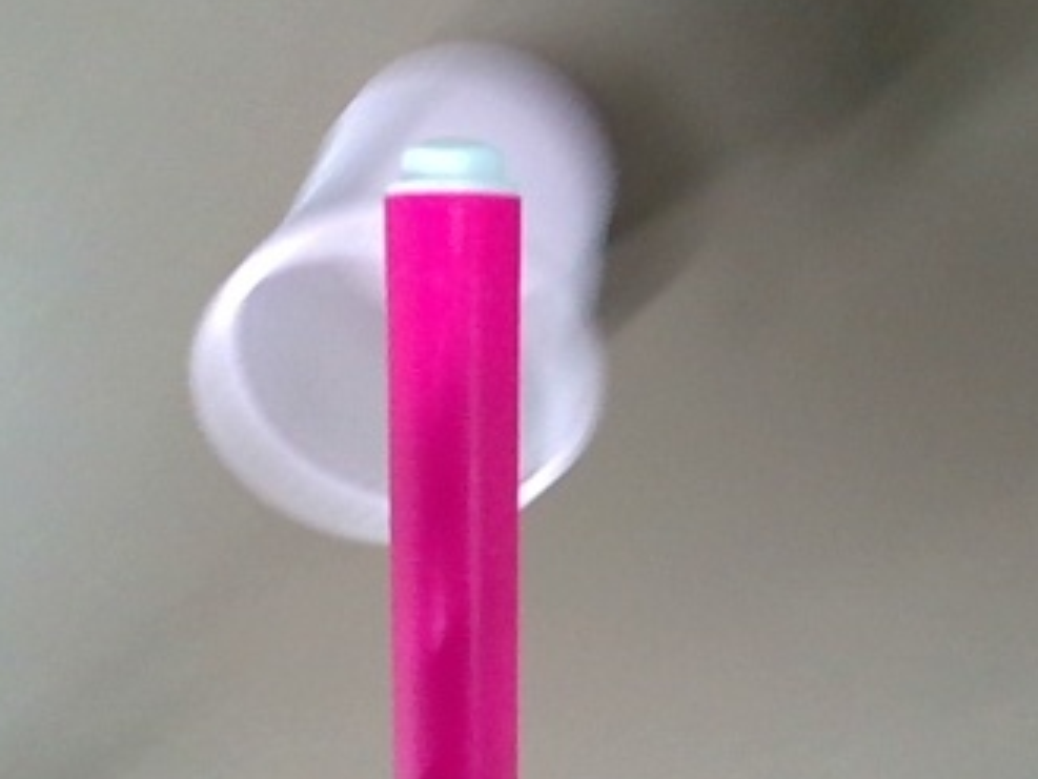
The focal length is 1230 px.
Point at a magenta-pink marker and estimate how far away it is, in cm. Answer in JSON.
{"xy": [452, 209], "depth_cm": 11.6}
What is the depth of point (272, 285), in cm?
30.5
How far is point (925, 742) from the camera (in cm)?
49.1
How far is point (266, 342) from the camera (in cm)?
30.3
